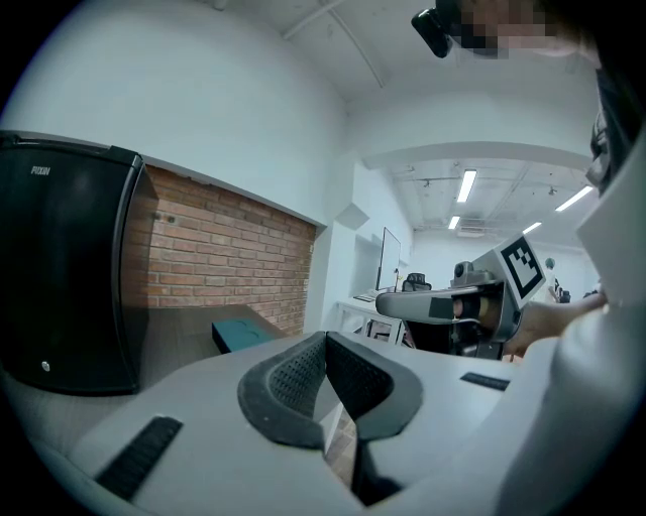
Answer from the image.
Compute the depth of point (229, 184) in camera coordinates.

That's 0.68 meters.

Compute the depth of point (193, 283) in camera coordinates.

That's 0.66 meters.

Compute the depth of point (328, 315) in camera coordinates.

That's 1.32 meters.

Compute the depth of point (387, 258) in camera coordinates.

That's 2.24 meters.

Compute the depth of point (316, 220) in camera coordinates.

That's 1.21 meters.

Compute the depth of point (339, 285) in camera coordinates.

That's 1.43 meters.

